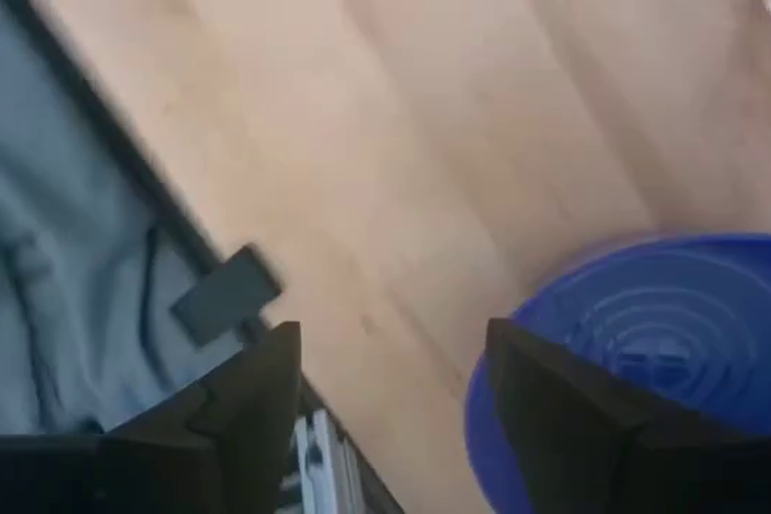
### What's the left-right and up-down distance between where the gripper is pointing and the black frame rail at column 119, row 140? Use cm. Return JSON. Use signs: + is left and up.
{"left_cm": 11.4, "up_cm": 3.5}

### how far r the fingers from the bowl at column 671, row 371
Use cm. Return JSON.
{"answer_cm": 10.6}

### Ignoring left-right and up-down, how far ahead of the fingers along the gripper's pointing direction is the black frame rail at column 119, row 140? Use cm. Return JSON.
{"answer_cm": 11.3}

